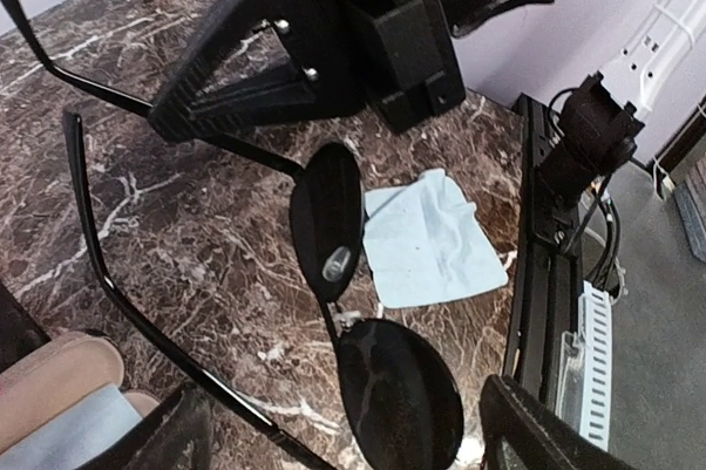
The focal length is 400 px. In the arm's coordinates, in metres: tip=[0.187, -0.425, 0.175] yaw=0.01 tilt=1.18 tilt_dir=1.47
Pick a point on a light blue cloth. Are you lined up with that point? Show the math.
Light blue cloth: pixel (430, 253)
Spot straight below the gripper: (277, 453)
Offset right in the image ≈ 0.118 m
Offset up in the image ≈ 0.166 m
Image right, in the arm's axes = (cos(yaw), sin(yaw)) = (cos(0.01), sin(0.01)) = (1.000, 0.010)
Image up, in the arm's axes = (-sin(yaw), cos(yaw)) = (-0.010, 1.000)
Move = offset right × image right + offset up × image up = 0.118 × (1.000, 0.010) + 0.166 × (-0.010, 1.000) = (0.116, 0.167) m
Target = tip + move = (0.187, -0.425) + (0.116, 0.167) = (0.303, -0.258) m
Distance to move = √(0.116² + 0.167²) = 0.203 m
Lined up (within 0.02 m)? 0.203 ≥ 0.02, so no
